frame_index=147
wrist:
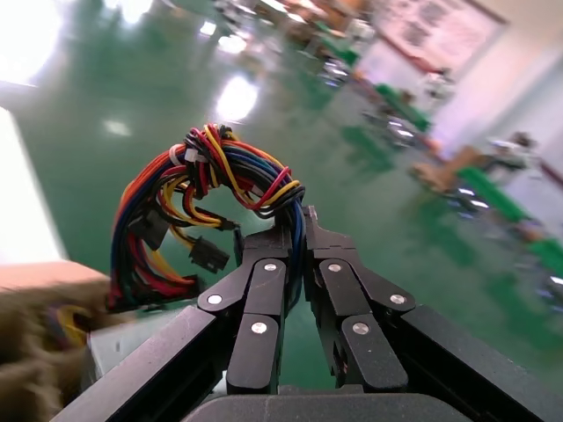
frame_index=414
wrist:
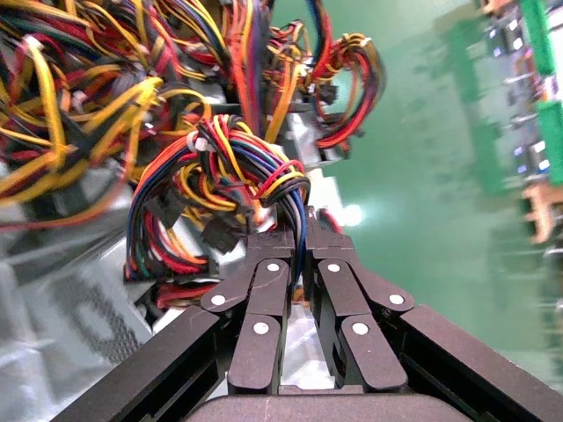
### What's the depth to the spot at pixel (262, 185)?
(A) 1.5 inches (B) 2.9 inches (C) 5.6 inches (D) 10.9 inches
C

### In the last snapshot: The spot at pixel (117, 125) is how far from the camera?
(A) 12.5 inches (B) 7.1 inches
B

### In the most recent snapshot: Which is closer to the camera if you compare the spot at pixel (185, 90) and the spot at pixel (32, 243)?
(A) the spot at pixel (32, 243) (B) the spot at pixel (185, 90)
B

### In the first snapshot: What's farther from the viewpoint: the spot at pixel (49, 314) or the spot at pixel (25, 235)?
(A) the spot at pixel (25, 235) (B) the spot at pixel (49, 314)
A

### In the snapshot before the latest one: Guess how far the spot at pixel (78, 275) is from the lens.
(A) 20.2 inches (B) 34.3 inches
A

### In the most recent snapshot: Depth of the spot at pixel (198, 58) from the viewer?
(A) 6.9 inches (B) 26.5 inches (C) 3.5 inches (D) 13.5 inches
D

